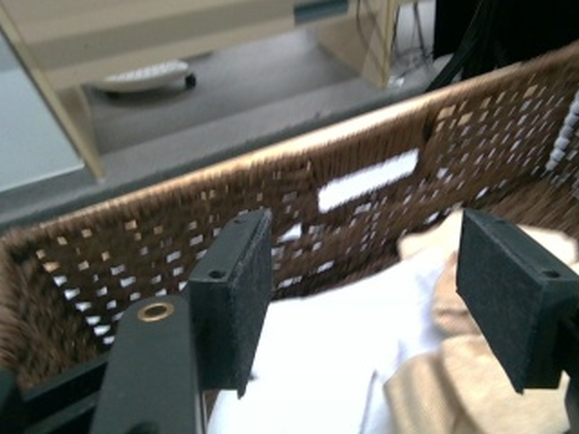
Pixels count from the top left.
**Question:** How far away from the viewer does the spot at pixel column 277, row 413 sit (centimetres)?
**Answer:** 20.3 cm.

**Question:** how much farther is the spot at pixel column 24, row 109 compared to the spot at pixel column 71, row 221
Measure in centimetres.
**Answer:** The spot at pixel column 24, row 109 is 102.9 cm farther back.

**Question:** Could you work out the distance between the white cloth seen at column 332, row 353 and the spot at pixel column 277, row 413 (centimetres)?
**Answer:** Looks like 4.3 cm.

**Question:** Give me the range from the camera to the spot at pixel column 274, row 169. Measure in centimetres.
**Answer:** The depth is 21.3 cm.

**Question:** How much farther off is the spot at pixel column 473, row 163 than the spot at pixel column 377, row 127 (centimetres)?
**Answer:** The spot at pixel column 473, row 163 is 5.2 cm farther back.

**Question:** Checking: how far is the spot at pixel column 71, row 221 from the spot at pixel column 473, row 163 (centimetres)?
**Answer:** Just about 25.5 cm.

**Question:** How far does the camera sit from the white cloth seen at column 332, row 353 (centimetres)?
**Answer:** It's roughly 22.4 cm from the lens.

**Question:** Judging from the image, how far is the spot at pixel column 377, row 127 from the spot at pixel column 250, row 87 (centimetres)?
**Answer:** That's roughly 167.6 cm.

